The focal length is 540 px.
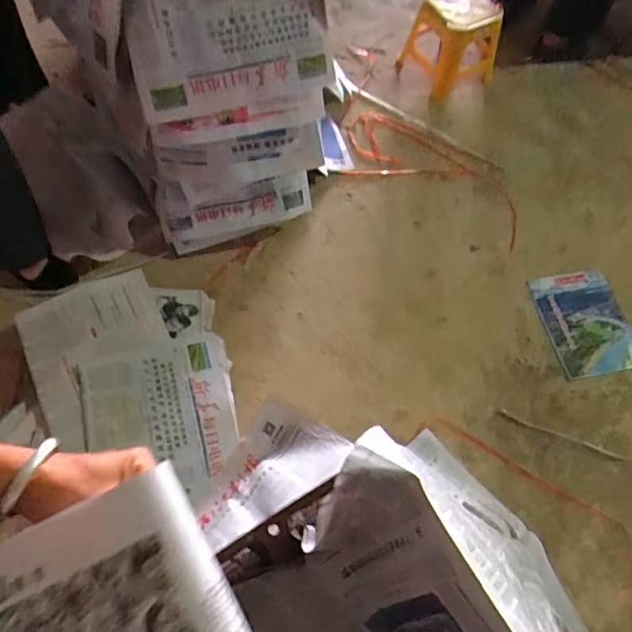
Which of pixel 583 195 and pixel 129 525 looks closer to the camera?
pixel 129 525

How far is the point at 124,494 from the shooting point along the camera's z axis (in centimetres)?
35.9

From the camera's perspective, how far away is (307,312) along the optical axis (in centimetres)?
125.4

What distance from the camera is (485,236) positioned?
4.438 ft

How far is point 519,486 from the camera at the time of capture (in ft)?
3.48

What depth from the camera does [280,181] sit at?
48.57 inches

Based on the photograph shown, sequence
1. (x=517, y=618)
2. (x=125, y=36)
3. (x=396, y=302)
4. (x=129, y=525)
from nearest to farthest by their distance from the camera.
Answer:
(x=129, y=525) < (x=517, y=618) < (x=125, y=36) < (x=396, y=302)

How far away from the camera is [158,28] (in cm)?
92.5

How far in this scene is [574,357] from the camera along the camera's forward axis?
122.7 cm

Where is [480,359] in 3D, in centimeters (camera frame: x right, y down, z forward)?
(37.5, 10.0, 123.7)

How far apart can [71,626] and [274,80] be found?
36.67 inches

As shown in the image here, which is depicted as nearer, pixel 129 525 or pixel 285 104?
pixel 129 525

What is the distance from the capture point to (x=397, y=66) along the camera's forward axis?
1.63 m

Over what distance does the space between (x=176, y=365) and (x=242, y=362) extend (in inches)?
6.42

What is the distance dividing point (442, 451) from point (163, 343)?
0.61 metres

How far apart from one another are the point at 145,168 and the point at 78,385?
1.612 ft

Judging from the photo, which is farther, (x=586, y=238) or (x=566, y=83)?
(x=566, y=83)

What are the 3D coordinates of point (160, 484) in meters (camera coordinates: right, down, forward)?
(-0.105, 0.114, 0.364)

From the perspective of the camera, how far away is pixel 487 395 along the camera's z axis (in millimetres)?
1198

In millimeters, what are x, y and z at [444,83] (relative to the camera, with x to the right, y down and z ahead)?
(385, -696, 1610)

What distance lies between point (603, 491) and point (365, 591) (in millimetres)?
681

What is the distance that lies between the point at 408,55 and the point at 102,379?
126.1cm

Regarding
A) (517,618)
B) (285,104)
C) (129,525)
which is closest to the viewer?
(129,525)
